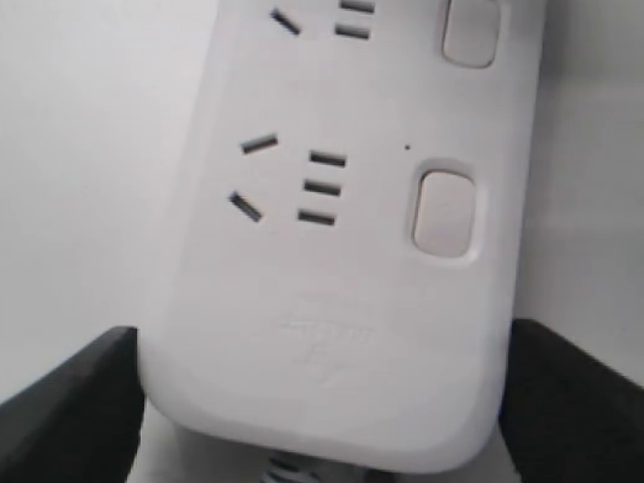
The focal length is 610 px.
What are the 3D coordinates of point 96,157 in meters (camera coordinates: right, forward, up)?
(-0.057, 0.153, 0.021)

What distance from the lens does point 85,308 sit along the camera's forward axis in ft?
0.477

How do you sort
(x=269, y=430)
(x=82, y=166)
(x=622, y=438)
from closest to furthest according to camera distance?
(x=622, y=438), (x=269, y=430), (x=82, y=166)

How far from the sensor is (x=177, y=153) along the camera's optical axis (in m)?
0.155

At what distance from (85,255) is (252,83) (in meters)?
0.064

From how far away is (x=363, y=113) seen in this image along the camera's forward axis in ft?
0.381

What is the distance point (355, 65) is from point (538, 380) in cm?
6.6

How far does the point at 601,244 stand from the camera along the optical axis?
0.504 ft

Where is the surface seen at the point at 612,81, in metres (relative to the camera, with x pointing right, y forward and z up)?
(0.077, 0.163, 0.042)

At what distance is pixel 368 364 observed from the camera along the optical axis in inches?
4.19

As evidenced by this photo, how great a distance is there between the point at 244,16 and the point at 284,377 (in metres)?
0.070

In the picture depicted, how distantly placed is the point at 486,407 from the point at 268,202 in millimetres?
53

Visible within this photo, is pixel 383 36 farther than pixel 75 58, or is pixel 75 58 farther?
pixel 75 58

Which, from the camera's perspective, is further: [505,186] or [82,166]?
[82,166]

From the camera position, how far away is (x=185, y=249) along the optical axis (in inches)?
4.31

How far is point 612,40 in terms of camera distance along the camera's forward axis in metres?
0.165

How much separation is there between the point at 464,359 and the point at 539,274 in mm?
53

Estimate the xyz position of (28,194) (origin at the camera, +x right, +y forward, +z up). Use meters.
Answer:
(-0.073, 0.151, 0.012)

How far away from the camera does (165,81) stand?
6.23 inches

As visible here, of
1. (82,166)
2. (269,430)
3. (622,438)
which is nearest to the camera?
(622,438)

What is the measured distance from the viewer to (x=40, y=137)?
154mm

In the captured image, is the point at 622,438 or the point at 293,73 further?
the point at 293,73

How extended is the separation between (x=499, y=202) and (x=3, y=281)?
115mm
